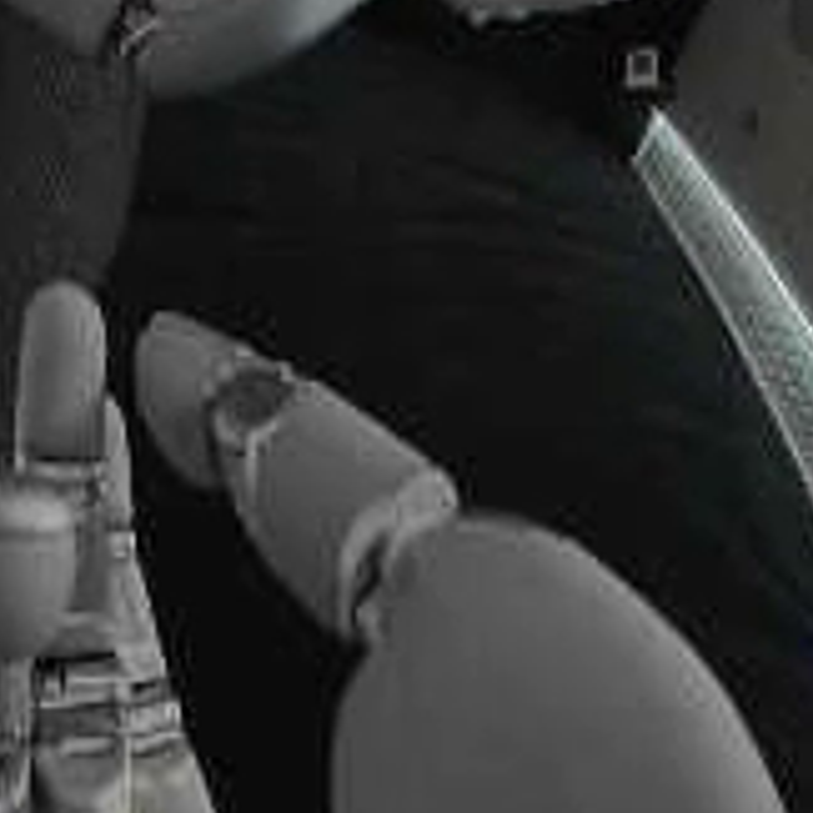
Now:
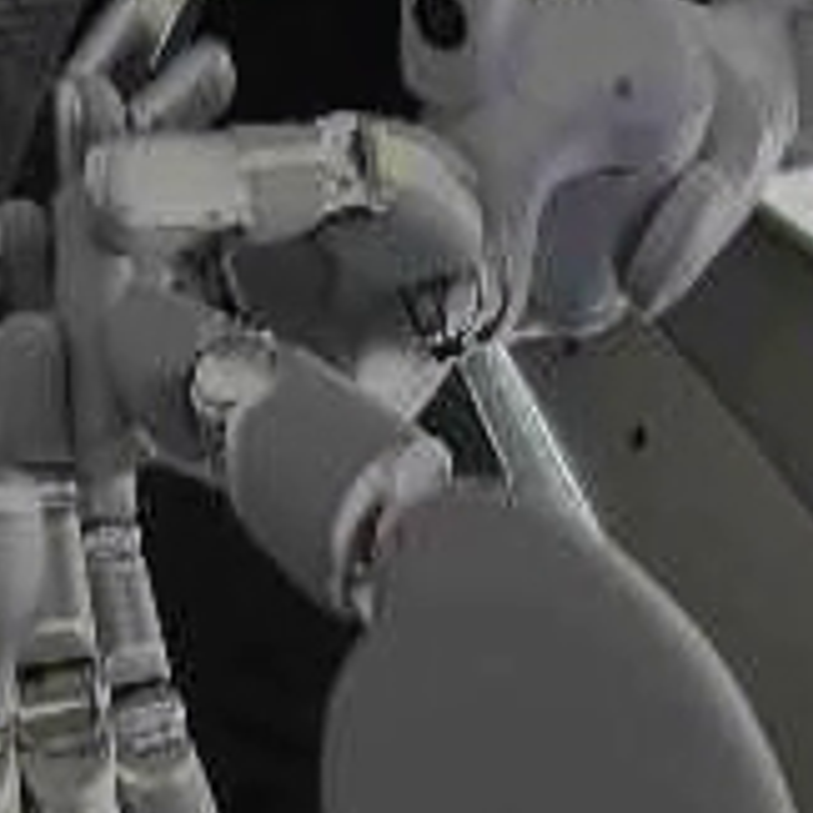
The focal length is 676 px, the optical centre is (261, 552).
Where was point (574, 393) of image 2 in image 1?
[762, 170]
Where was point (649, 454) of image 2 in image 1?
out of view
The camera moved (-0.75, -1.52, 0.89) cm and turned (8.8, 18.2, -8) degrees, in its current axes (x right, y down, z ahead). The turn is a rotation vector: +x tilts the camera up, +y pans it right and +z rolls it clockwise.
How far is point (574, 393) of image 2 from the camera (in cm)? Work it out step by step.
In image 1: (762, 170)
Lens distortion: too large to triangulate
Depth ≈ 222.4 cm
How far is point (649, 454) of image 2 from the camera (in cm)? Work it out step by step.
In image 1: out of view, so can't triangulate
Depth ≈ 189.8 cm
